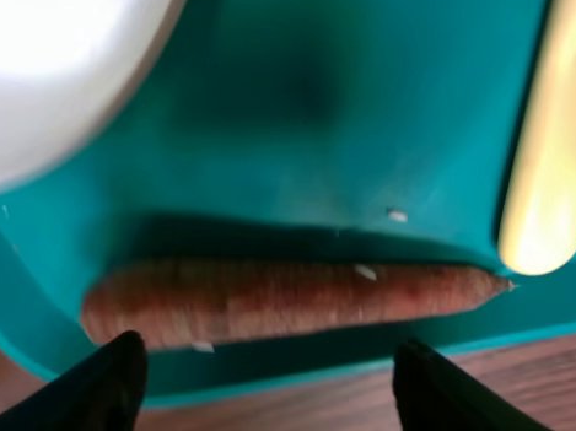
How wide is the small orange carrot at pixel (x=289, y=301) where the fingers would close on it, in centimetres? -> My estimate is 2.2 cm.
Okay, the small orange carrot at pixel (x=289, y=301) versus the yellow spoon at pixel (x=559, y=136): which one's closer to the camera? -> The closer one is the yellow spoon.
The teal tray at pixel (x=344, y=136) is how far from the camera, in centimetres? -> 11.0 cm from the camera.
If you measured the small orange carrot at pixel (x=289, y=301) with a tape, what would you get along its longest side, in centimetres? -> I'd put the small orange carrot at pixel (x=289, y=301) at 12.7 cm.
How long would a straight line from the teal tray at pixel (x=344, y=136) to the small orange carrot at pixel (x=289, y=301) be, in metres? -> roughly 0.052 m
